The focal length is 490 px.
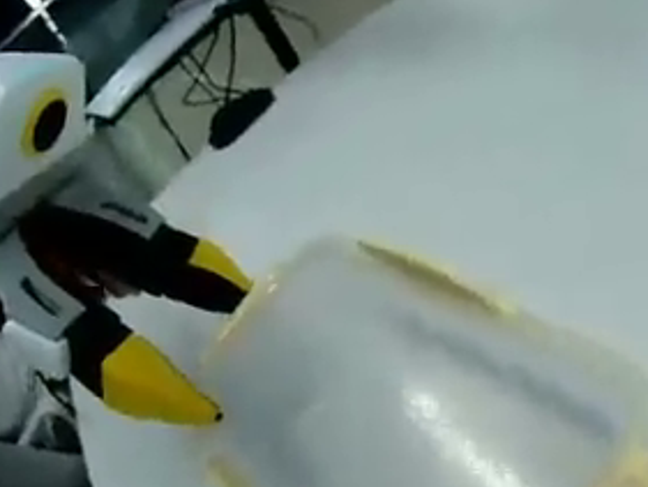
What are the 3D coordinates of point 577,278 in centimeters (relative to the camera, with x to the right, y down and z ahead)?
(12.4, 1.5, 21.8)

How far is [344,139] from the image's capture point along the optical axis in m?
0.447

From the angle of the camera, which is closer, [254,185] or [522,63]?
[522,63]

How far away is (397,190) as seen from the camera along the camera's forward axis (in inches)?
13.67

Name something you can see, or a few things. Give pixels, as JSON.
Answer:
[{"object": "container", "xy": [427, 428]}]

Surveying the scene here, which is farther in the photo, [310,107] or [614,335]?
[310,107]

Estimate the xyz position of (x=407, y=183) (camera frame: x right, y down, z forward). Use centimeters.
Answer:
(5.8, -4.3, 34.7)

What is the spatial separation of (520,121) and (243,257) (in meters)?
0.241

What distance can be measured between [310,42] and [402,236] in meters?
2.960

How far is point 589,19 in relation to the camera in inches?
15.73

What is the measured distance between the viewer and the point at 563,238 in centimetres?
23.9

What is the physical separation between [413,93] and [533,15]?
172 millimetres

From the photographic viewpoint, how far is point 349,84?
53.9 cm

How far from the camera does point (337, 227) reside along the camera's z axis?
357 millimetres

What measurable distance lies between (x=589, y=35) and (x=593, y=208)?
237mm

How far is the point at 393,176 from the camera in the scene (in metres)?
0.362

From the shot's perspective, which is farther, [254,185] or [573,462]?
[254,185]

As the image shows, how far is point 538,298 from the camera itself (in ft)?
0.733
